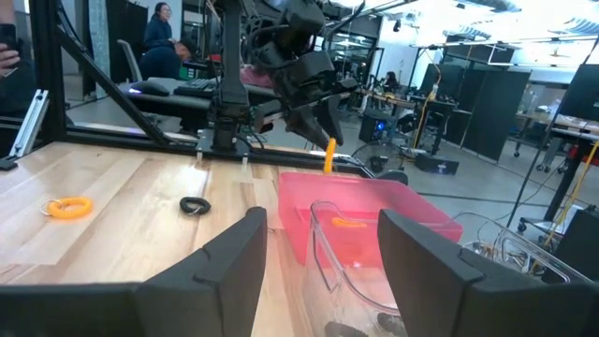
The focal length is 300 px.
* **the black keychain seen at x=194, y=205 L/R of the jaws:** Left.
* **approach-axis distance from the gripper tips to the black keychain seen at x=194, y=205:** 13.7 inches.
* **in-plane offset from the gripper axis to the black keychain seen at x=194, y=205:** 7.1 inches to the left, then 6.8 inches down.
